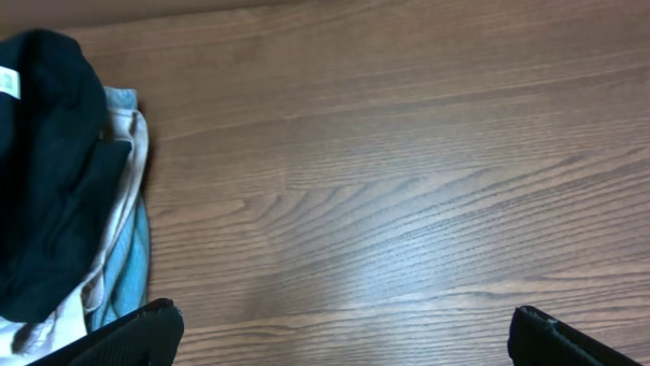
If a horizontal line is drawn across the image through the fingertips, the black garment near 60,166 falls above it.
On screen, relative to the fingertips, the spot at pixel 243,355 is lower.
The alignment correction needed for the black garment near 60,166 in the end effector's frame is 21 cm to the left and 2 cm down.
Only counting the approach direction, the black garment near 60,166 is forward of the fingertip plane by 17 cm.
